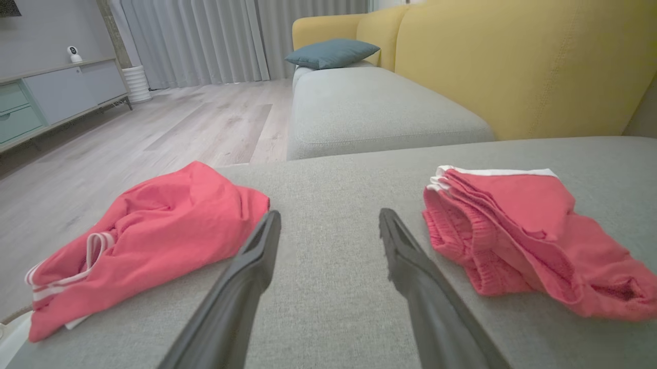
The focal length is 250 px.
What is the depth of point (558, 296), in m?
0.14
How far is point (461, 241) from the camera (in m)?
0.23
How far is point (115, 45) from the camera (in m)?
2.52
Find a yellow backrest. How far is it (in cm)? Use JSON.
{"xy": [544, 63], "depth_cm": 55.0}
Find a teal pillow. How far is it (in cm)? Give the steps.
Location: (336, 53)
Opposite edges: (293, 63), (372, 45)
Span in pixels = sqrt((372 - 293)**2 + (63 - 45)**2) = 81 px
Real span ~ 55.1 cm
Depth = focal length * real span / span in pixels = 250 * 55.1 / 81 = 170.1 cm
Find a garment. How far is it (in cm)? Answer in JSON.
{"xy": [178, 223], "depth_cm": 24.0}
